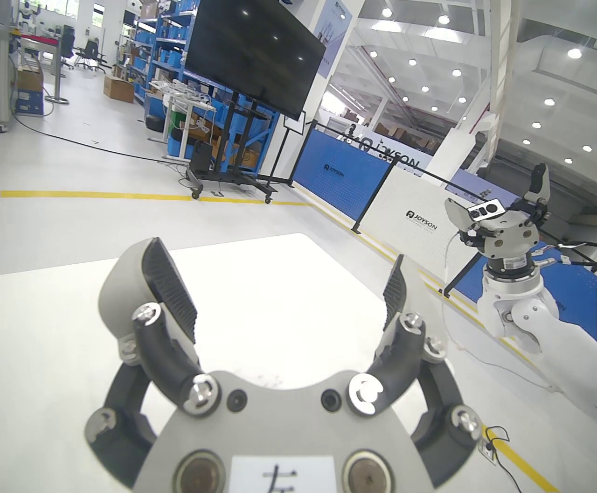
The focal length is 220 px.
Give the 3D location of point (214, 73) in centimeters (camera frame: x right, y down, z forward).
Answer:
(-61.4, -140.5, 174.7)

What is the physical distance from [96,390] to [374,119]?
23.892 ft

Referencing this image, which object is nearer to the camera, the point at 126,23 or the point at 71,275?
the point at 71,275

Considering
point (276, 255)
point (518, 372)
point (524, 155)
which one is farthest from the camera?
point (524, 155)

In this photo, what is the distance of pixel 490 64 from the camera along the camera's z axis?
3301mm

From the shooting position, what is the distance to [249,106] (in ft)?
7.46

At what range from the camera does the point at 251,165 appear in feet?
9.80

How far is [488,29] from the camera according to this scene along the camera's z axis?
114.14 inches

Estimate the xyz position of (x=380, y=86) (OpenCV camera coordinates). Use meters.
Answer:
(2.283, -4.045, 5.474)

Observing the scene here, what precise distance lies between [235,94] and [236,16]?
0.56 meters

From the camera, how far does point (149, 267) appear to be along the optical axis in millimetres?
90

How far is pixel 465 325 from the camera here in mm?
2161

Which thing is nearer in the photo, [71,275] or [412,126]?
[71,275]

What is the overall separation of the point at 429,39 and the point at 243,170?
4181mm

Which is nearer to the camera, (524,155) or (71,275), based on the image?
(71,275)

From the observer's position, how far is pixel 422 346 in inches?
3.00

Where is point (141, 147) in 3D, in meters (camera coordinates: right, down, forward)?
(-1.803, -1.198, 2.620)

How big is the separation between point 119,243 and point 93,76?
5.87 metres

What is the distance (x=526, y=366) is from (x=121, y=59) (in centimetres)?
870.8

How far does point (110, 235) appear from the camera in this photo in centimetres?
131.5

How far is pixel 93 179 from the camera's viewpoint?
1.71 meters

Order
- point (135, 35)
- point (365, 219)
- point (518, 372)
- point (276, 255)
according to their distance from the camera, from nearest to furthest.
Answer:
point (276, 255), point (518, 372), point (365, 219), point (135, 35)

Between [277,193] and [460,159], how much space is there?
408.4 cm
